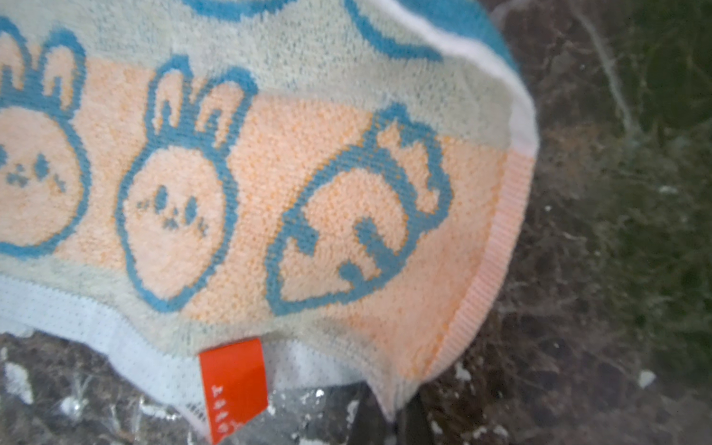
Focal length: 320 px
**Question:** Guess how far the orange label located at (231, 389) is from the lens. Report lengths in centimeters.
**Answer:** About 9.6 centimeters

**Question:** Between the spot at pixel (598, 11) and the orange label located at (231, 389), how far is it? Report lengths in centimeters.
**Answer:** About 14.3 centimeters

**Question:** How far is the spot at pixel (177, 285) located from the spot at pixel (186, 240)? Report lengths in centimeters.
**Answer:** About 1.3 centimeters

